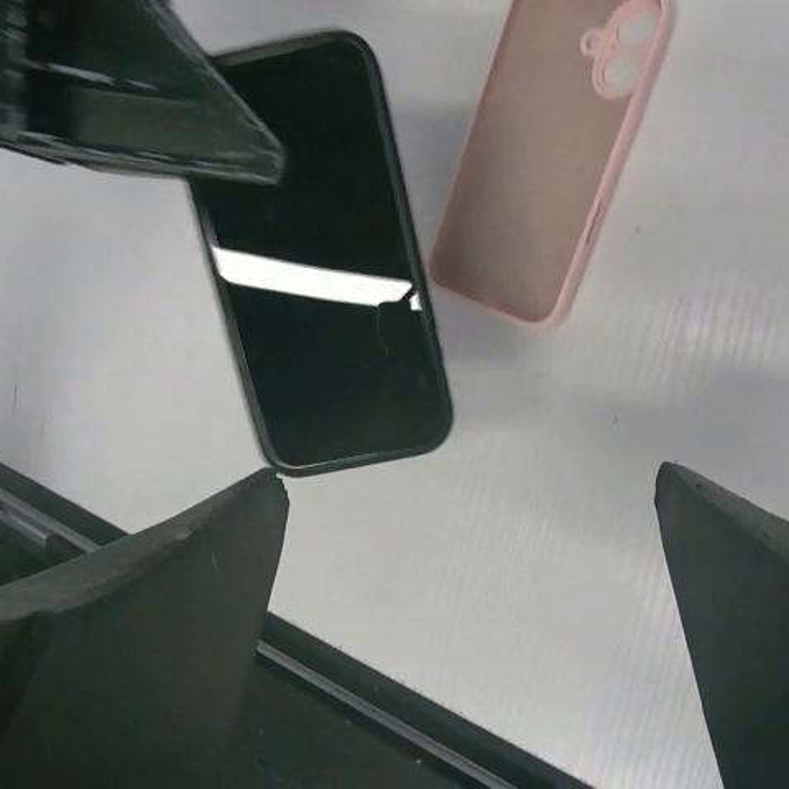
The forward offset of the salmon-pink phone case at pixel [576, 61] from the gripper's fingertips along the gripper's pointing direction is 21.5 centimeters.
To grasp the salmon-pink phone case, the jaws have to slide right.
